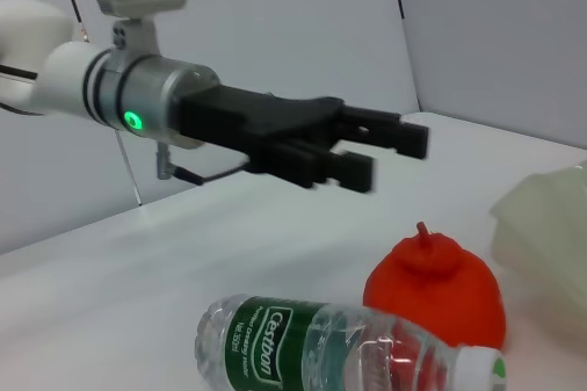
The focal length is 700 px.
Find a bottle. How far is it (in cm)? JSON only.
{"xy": [343, 363], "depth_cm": 36.9}
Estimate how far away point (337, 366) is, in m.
0.370
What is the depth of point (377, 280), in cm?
44.5
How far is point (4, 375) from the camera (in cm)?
55.3
